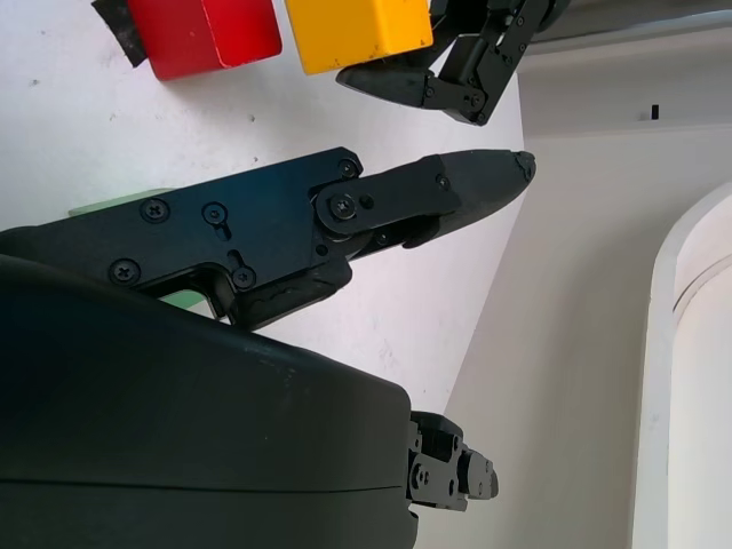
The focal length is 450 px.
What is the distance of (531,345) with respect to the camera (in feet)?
3.480

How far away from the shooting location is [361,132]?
1.333 feet

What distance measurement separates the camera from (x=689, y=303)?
3.247 feet

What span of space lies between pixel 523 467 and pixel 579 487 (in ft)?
0.329

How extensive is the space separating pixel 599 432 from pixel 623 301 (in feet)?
1.239

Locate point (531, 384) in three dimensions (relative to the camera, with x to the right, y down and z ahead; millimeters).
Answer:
(340, 238, 980)

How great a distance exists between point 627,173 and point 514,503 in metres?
1.180

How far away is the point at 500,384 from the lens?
1000 mm

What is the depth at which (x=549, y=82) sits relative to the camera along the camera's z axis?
2.234 m

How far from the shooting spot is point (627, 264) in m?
1.182

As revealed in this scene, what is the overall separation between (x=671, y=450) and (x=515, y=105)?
68.1 centimetres

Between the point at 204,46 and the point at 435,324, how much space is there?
47.2cm

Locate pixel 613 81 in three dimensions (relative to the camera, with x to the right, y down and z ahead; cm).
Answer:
(108.9, -88.8, 203.7)

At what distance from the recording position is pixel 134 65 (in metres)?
0.221

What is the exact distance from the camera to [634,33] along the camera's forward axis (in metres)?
2.333

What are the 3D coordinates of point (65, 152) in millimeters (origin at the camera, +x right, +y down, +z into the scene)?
(-139, -55, 200)

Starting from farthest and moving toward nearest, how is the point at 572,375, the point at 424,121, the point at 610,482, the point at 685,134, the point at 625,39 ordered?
the point at 625,39, the point at 685,134, the point at 572,375, the point at 610,482, the point at 424,121

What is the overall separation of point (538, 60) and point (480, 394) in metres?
2.227

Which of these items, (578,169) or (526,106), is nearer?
(578,169)

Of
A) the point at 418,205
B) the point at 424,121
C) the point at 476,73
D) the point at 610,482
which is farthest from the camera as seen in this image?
the point at 610,482

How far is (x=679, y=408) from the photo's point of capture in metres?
0.819

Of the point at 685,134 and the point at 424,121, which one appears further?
the point at 685,134

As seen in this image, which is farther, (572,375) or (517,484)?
(572,375)
